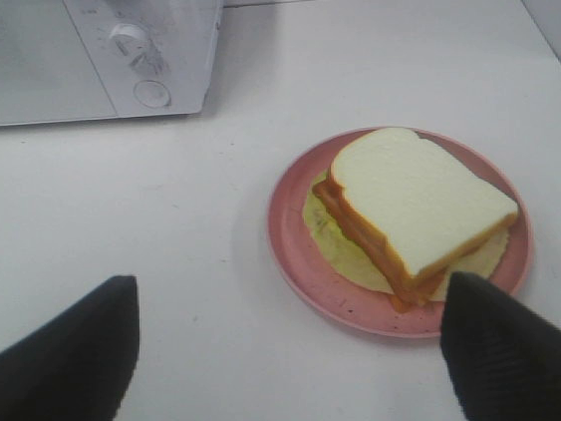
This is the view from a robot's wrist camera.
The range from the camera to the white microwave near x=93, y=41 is 47cm.
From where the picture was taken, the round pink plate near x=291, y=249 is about 43cm away.
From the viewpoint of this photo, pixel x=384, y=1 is 66cm away.
